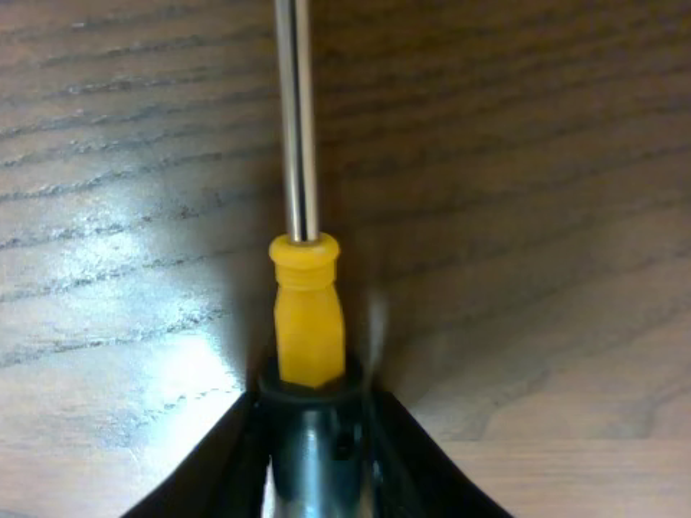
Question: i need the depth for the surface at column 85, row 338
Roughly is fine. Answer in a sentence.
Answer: I'd estimate 86 millimetres.

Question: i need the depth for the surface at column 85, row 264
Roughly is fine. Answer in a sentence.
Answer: I'd estimate 79 millimetres.

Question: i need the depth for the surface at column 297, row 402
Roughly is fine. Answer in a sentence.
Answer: I'd estimate 79 millimetres.

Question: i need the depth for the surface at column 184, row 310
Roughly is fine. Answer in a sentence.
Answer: I'd estimate 84 millimetres.

